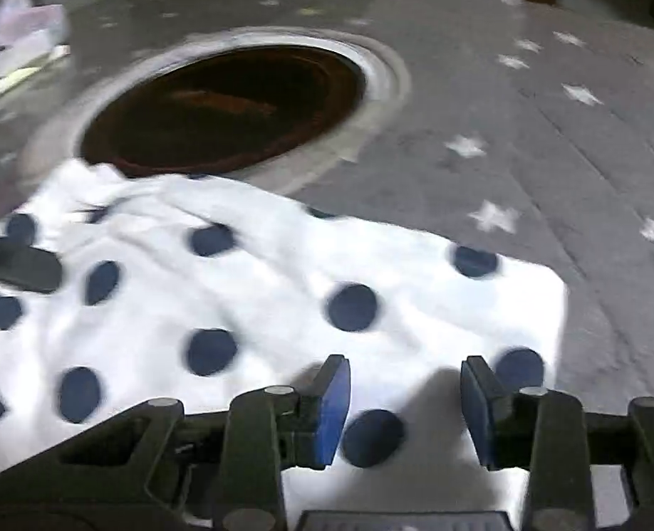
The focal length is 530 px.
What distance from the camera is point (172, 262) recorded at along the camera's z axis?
0.725ft

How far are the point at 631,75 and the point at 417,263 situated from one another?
1.096 feet

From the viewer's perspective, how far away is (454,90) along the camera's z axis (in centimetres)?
39.5

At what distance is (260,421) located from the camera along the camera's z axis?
88 millimetres

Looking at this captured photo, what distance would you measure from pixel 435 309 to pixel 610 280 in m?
0.102

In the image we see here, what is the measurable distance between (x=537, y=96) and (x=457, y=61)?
0.095 metres

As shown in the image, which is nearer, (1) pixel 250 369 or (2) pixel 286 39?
(1) pixel 250 369

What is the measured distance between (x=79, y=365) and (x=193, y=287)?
0.192ft

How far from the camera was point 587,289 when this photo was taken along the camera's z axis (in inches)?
8.92

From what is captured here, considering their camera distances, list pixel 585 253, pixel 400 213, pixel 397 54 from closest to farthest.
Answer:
pixel 585 253
pixel 400 213
pixel 397 54

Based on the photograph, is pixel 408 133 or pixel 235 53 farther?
pixel 235 53

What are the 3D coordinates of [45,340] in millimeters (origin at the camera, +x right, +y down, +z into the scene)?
(-124, 33, 208)

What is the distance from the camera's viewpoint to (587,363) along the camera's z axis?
198 mm

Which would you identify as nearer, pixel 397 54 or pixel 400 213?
pixel 400 213

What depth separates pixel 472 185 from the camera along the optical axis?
0.979 ft

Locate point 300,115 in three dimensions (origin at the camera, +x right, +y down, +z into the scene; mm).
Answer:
(-22, -114, 395)

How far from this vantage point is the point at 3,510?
0.181 feet

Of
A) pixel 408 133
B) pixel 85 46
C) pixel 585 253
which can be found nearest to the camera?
pixel 585 253

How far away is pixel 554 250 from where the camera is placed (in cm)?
25.0

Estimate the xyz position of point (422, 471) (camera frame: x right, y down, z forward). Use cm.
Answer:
(2.6, 5.9, 14.2)

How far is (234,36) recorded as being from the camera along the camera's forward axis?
569mm

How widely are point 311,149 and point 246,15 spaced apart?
0.382m

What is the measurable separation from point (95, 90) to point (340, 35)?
10.79 inches
